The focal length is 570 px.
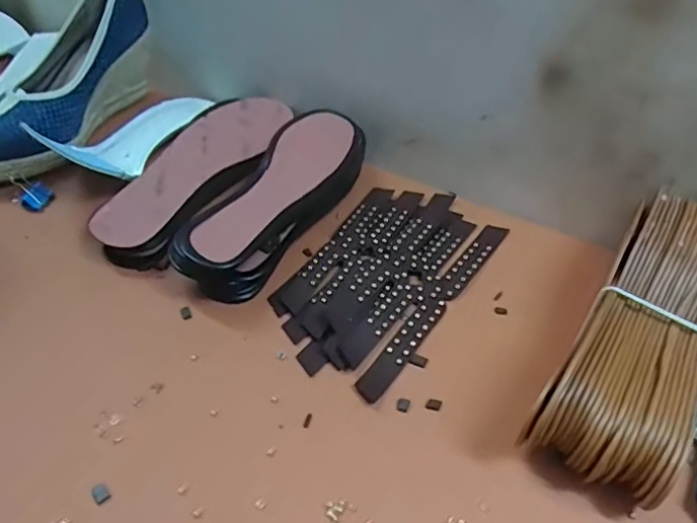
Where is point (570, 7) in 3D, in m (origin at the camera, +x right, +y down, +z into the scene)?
(0.159, -0.182, 0.422)

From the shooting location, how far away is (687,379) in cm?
35.7

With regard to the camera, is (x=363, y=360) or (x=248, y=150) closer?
(x=363, y=360)

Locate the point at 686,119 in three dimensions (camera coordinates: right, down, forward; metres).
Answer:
(0.250, -0.106, 0.441)

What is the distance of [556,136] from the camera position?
48.4 cm

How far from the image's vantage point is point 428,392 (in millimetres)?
394

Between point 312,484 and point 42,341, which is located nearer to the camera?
point 312,484

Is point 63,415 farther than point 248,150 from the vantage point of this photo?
No

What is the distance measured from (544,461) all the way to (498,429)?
3.2 cm

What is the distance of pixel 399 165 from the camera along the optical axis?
552 mm

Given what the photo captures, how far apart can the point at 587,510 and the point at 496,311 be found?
0.497 ft

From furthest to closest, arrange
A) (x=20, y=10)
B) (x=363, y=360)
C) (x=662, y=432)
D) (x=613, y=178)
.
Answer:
1. (x=20, y=10)
2. (x=613, y=178)
3. (x=363, y=360)
4. (x=662, y=432)

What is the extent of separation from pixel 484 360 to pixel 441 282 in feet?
0.237

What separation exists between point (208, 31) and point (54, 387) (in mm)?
364

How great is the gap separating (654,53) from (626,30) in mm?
26

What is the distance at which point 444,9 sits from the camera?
19.83 inches

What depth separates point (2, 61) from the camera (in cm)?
57.8

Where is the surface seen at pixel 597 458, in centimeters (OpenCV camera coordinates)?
(14.1, 11.2, 33.4)

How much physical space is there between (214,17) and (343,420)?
41.1cm

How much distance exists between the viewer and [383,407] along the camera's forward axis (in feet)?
1.256

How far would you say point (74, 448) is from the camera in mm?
443

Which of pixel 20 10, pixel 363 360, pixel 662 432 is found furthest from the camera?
pixel 20 10

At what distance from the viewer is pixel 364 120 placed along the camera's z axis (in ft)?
1.822
